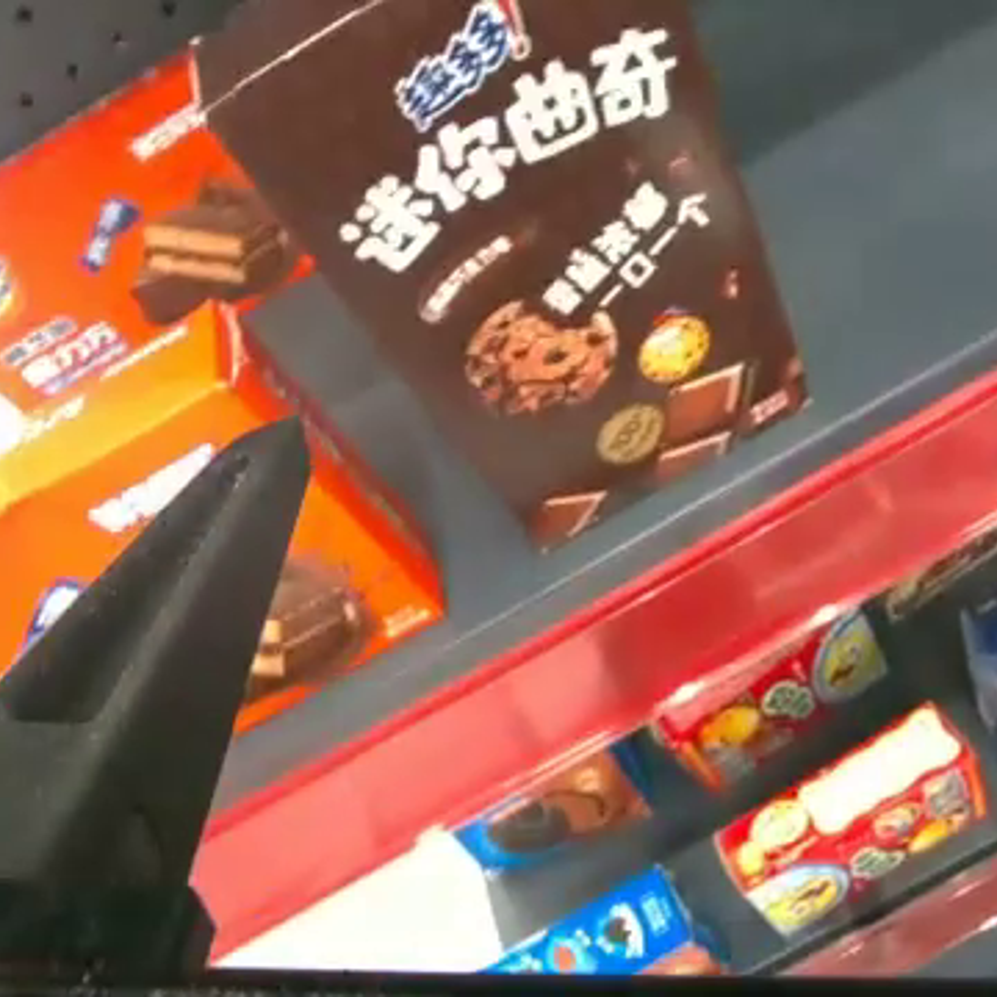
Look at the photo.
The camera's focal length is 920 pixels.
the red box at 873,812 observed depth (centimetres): 47.6
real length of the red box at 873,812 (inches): 5.5
